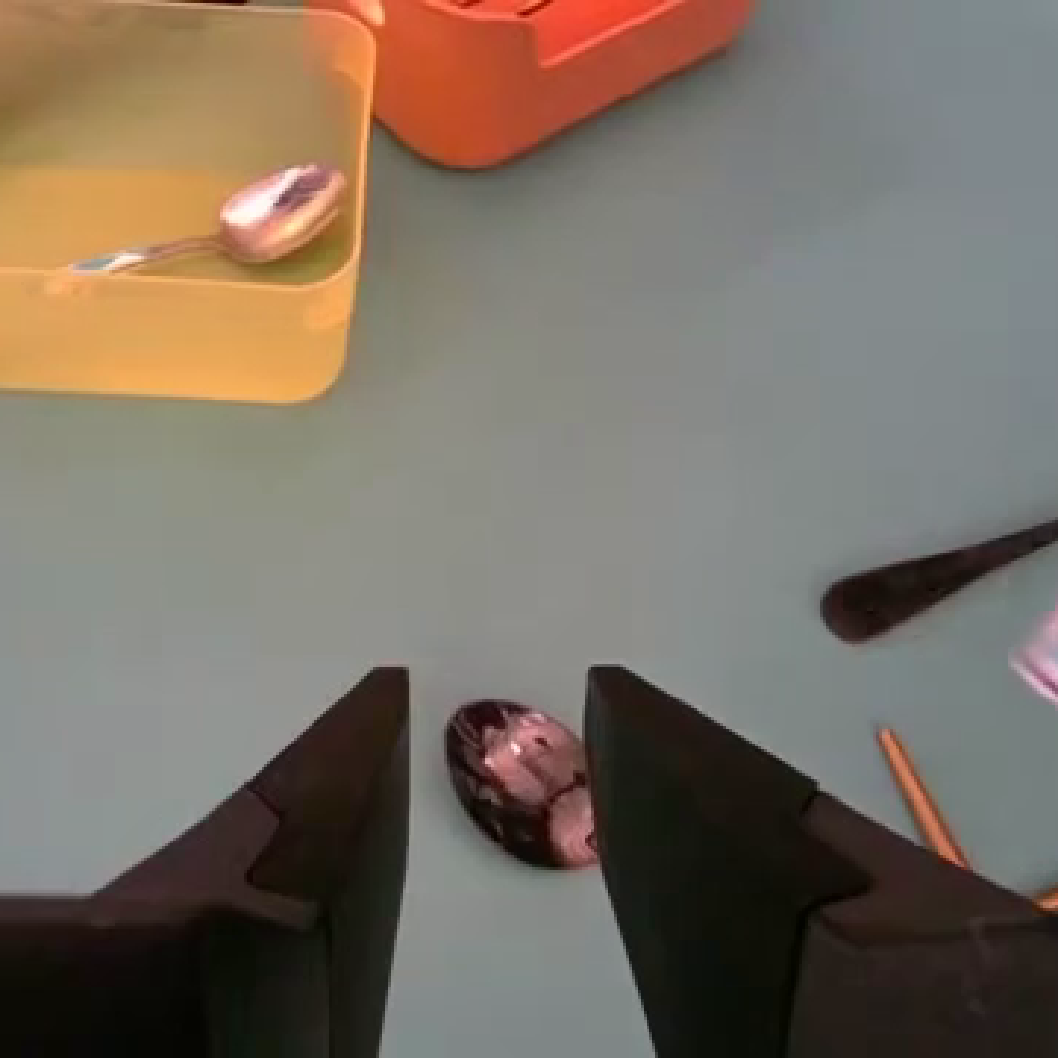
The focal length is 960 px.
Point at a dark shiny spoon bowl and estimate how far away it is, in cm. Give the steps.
Location: (521, 786)
Edges: (506, 699), (531, 862)
Apparent span = √((531 - 506)² + (862 - 699)²) = 165 px
Physical span ≈ 4.3 cm
Distance = focal length · physical span / apparent span = 960 · 4.3 / 165 = 25.0 cm
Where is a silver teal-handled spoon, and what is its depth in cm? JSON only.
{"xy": [227, 230], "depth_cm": 34.2}
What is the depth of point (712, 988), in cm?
7.2
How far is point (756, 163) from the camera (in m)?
0.392
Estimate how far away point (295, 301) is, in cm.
27.3
